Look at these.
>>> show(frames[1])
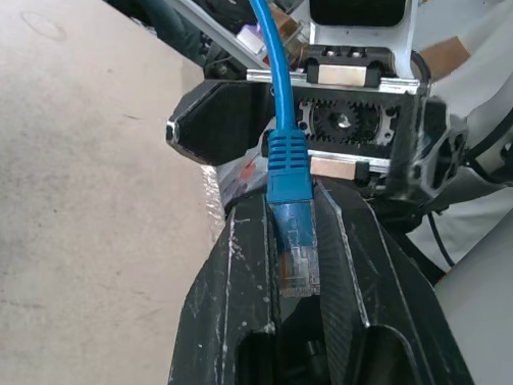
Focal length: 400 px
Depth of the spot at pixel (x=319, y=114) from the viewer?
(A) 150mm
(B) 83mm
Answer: A
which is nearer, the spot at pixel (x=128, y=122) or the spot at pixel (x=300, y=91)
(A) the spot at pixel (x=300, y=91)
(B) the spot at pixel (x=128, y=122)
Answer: A
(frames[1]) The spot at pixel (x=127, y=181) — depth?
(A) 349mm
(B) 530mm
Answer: A
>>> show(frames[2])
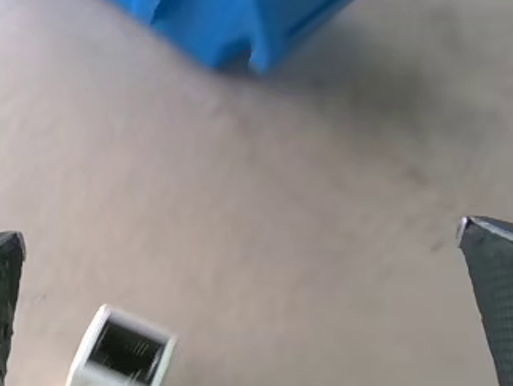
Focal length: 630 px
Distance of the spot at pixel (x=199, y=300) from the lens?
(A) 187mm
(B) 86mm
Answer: A
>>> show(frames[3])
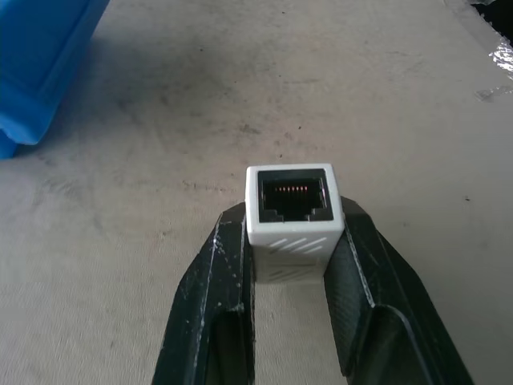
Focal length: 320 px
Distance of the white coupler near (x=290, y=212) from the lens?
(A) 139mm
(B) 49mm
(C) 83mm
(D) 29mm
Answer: C
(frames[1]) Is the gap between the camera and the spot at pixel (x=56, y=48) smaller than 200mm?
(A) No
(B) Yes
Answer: A
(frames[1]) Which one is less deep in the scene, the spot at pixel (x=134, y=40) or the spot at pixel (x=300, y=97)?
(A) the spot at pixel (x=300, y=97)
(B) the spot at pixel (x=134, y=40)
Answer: A
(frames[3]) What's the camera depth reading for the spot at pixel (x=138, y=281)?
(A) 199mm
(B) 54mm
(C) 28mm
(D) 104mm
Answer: D
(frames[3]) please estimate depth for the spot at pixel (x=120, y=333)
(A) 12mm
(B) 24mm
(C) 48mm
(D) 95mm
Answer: D
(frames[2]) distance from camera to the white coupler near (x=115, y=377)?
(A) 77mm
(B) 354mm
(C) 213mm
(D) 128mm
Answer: D
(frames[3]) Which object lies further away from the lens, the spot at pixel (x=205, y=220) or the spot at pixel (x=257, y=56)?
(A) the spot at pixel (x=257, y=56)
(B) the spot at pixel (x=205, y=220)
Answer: A
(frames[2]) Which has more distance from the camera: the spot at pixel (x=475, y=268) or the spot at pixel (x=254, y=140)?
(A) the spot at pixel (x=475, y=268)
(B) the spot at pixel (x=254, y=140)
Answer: B
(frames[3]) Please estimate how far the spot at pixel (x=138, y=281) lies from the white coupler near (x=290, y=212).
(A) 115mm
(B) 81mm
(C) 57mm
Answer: C
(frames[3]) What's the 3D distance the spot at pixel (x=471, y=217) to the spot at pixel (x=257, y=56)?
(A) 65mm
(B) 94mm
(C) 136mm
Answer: C
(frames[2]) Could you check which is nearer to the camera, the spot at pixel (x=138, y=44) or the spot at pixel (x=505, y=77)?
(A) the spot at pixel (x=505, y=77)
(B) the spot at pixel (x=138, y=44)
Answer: B
